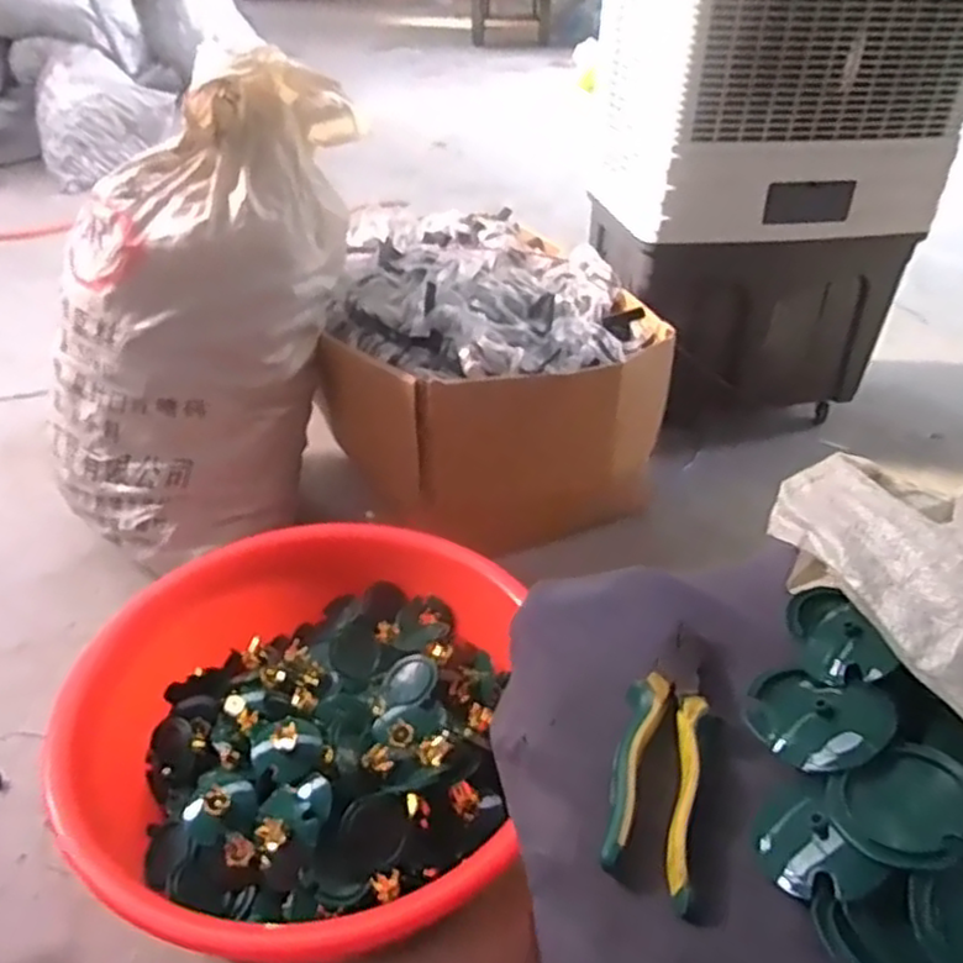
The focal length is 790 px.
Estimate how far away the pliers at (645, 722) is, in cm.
49.0
